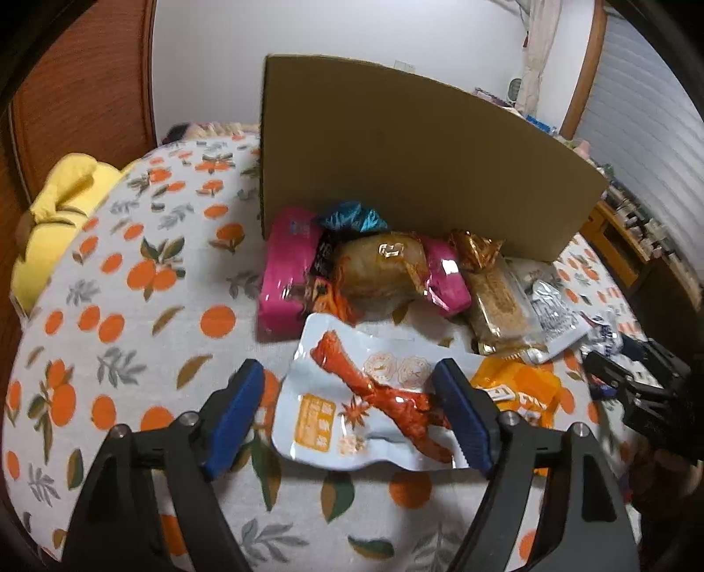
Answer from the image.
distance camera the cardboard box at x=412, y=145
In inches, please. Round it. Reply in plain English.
In this image, the depth of the cardboard box at x=412, y=145 is roughly 5 inches.

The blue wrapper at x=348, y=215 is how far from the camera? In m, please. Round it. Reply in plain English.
The blue wrapper at x=348, y=215 sits 0.15 metres from the camera.

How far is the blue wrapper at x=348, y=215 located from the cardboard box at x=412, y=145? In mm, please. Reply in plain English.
The distance separating the blue wrapper at x=348, y=215 and the cardboard box at x=412, y=145 is roughly 56 millimetres.

